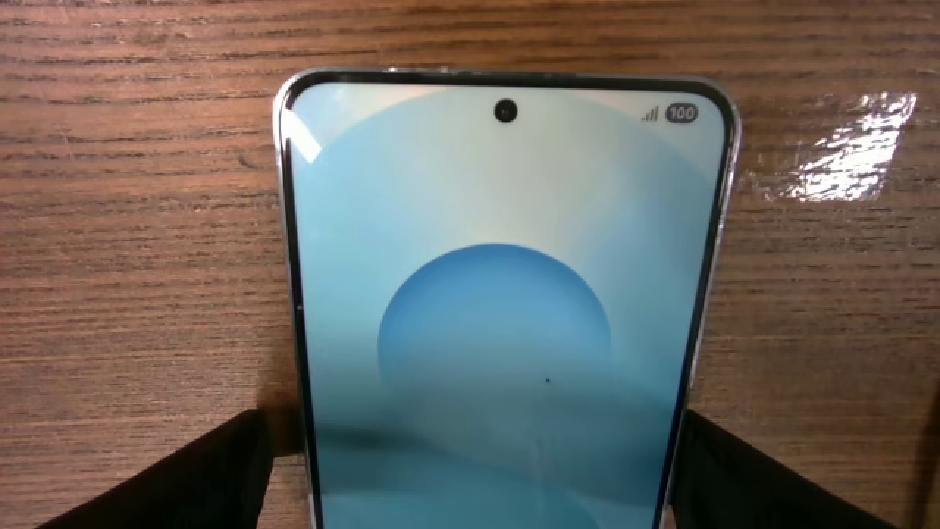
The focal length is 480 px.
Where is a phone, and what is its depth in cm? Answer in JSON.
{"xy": [504, 199], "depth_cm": 7.6}
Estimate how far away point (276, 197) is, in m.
0.083
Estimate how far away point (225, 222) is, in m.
0.084
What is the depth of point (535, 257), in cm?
7.9
